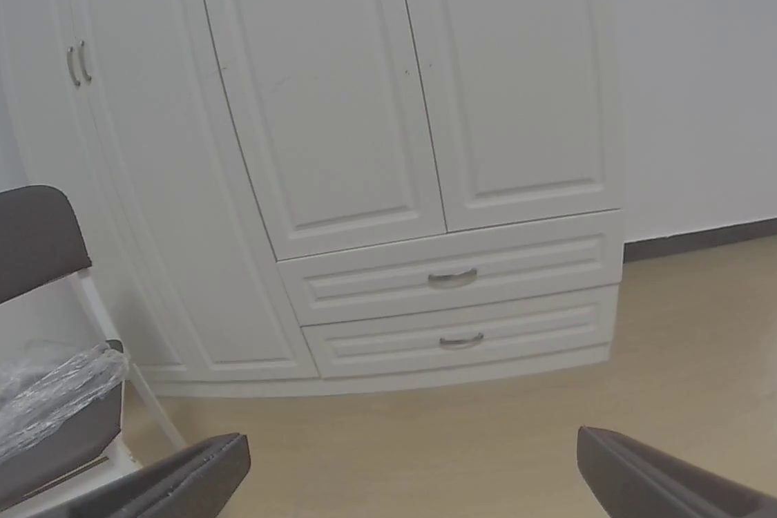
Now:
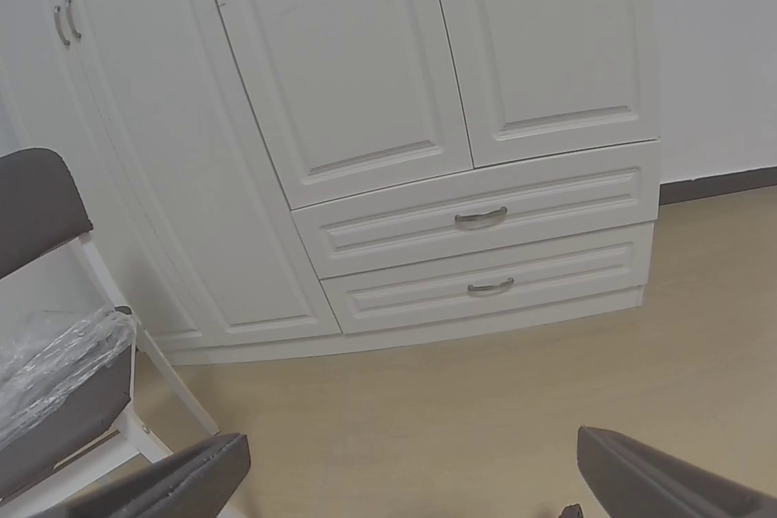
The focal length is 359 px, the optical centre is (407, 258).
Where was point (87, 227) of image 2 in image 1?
[86, 263]
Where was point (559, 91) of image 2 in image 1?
[528, 164]
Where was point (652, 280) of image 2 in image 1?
[620, 335]
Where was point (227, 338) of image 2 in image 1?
[211, 375]
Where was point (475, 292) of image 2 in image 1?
[447, 345]
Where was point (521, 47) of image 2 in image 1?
[493, 123]
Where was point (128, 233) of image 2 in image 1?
[123, 267]
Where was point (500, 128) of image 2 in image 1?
[472, 197]
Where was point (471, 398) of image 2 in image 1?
[438, 445]
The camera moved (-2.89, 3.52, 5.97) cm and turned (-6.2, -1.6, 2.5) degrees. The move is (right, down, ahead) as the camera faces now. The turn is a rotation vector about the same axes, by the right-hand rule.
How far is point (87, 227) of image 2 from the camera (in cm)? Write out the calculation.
In image 1: (86, 263)
Lens distortion: too large to triangulate
Estimated depth ≈ 54.3 cm
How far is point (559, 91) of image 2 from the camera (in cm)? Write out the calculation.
In image 1: (528, 164)
Lens distortion: too large to triangulate
Estimated depth ≈ 60.1 cm
